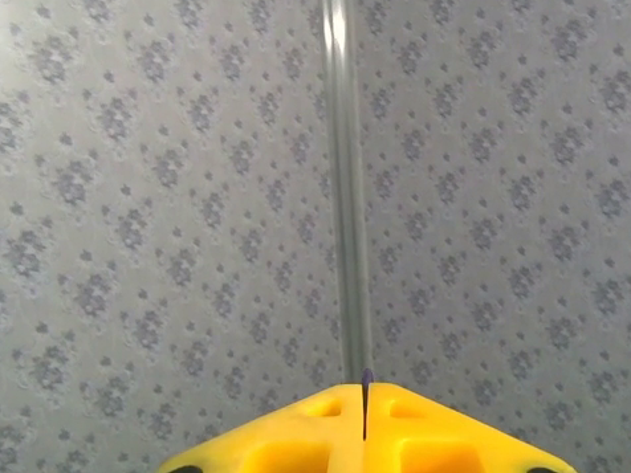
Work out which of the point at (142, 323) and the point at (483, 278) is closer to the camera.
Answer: That's the point at (142, 323).
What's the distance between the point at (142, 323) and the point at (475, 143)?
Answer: Best guess: 19.8 inches.
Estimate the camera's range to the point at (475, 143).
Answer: I'd say 28.4 inches.
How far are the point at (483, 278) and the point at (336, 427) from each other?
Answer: That's roughly 28.8 inches.
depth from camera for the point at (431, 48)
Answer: 28.8 inches, roughly.
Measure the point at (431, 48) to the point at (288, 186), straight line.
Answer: Around 11.7 inches, point to point.
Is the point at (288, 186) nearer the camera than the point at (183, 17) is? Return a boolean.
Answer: False
